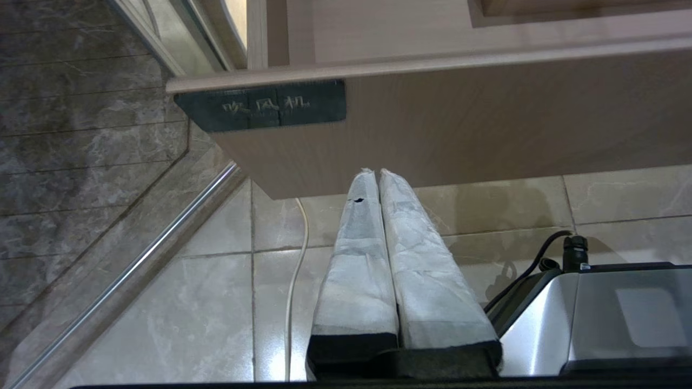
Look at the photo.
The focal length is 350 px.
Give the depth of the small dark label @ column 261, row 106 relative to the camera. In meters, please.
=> 0.214 m.
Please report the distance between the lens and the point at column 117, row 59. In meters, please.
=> The point at column 117, row 59 sits about 0.701 m away.
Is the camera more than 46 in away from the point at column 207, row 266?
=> No
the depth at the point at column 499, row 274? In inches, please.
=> Close to 24.0 in.
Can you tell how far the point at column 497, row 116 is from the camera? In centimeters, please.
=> Around 25.0 cm.
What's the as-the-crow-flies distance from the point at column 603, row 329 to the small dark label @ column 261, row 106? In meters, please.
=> I'd say 0.399 m.
